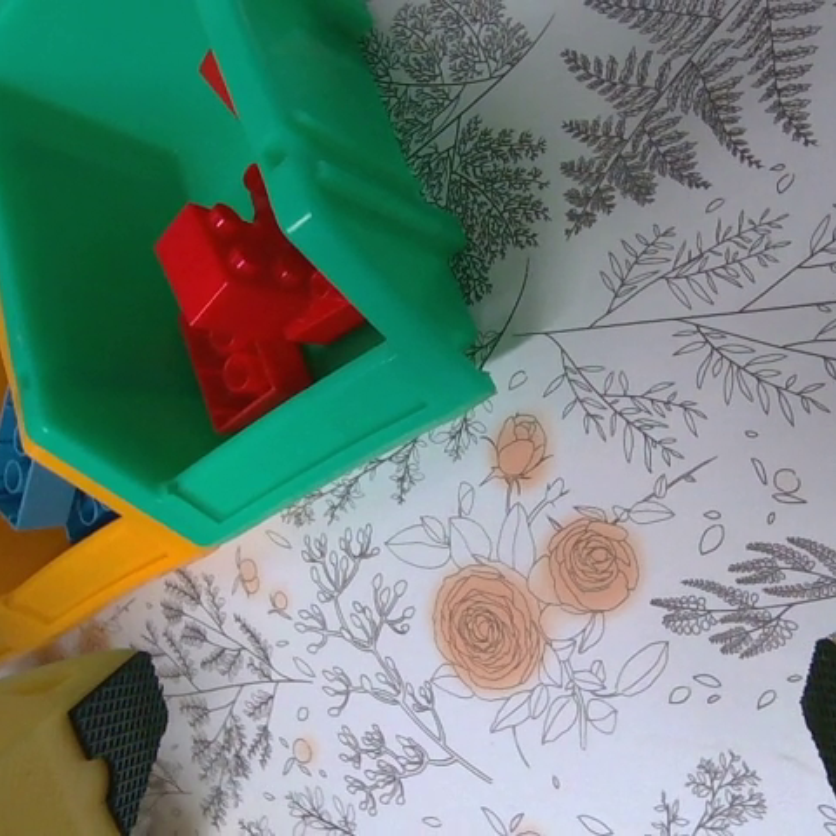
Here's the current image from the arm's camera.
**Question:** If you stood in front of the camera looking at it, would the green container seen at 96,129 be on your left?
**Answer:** no

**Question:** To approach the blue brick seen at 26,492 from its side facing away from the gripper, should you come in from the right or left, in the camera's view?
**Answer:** left

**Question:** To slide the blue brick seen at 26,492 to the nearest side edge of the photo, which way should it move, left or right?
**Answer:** left

